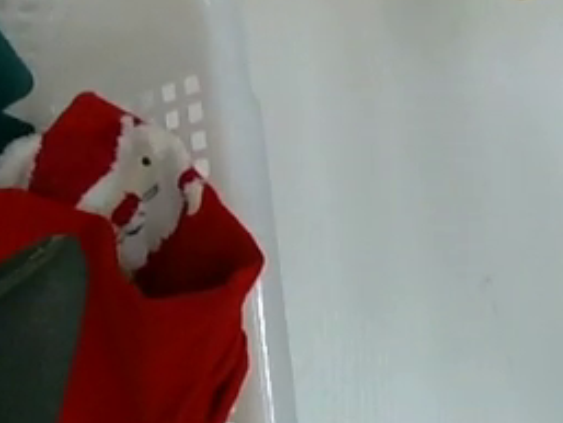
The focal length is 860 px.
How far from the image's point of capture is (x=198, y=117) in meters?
0.306

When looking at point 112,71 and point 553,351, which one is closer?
point 112,71

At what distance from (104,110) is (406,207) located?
0.212 metres

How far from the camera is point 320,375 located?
1.404 ft

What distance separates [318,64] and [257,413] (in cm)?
21.1

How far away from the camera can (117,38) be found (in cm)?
32.5

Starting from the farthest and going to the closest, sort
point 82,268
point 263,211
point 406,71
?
1. point 406,71
2. point 263,211
3. point 82,268

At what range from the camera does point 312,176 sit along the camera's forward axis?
0.437 m

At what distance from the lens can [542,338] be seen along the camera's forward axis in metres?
0.505

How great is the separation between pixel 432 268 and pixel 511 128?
108 millimetres

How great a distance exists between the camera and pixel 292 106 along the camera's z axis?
43.5 cm

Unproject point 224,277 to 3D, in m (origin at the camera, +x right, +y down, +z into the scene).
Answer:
(-0.018, 0.021, 0.282)

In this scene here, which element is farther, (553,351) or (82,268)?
(553,351)

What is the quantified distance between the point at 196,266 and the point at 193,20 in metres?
0.087

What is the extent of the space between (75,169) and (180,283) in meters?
0.054

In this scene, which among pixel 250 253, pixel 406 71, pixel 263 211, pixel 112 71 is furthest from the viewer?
pixel 406 71

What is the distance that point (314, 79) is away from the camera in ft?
1.454

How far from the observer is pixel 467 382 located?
473mm

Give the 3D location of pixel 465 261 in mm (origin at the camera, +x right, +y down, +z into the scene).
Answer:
(104, 28, 482)

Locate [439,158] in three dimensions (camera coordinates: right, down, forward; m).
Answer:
(0.089, -0.030, 0.480)

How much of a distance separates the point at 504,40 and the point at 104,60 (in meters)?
0.279

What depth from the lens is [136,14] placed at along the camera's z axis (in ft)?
1.023
